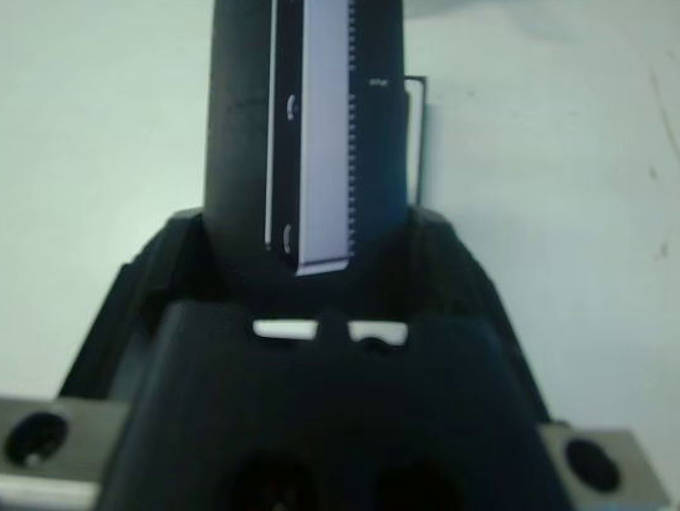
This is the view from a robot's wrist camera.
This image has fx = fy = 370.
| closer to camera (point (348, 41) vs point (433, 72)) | point (348, 41) |
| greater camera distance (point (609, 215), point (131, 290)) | point (609, 215) |
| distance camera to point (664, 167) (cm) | 23.7 |
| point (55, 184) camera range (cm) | 24.6 |
